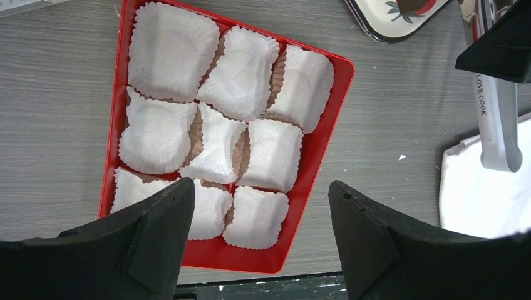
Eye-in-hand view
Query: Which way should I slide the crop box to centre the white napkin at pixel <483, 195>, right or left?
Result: right
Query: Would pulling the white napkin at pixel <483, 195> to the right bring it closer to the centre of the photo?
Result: no
